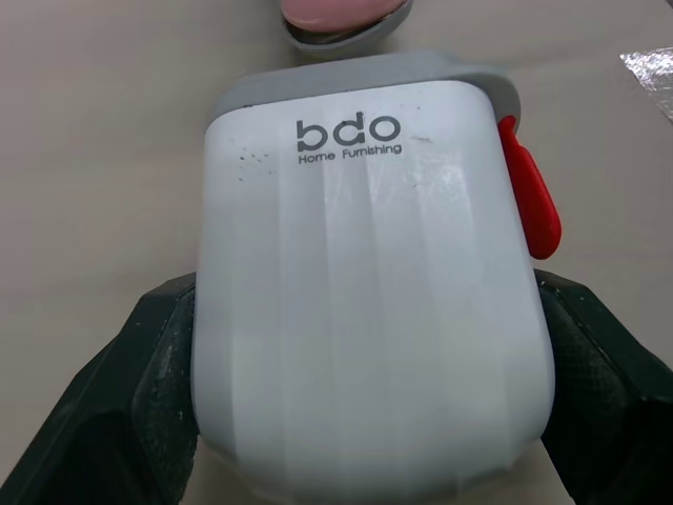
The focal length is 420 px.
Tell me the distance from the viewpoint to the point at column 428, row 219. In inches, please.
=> Approx. 2.7 in
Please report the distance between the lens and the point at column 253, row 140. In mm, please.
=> Approx. 78 mm
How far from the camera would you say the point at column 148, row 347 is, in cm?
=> Approx. 6.4 cm
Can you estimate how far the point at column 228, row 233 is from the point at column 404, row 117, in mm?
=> Approx. 38 mm
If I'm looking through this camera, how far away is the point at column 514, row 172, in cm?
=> Approx. 8.6 cm
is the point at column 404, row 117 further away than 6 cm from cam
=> Yes
